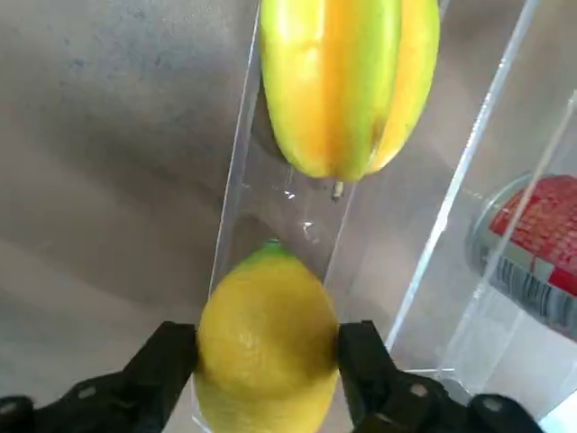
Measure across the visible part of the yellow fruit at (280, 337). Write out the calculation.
Physical size ≈ 5.2 cm
Opposite edges: (197, 337), (335, 337)
Size in pixels = 335 − 197 = 138 px
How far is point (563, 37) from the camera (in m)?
0.201
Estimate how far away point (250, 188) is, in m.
0.190
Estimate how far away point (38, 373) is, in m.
0.204
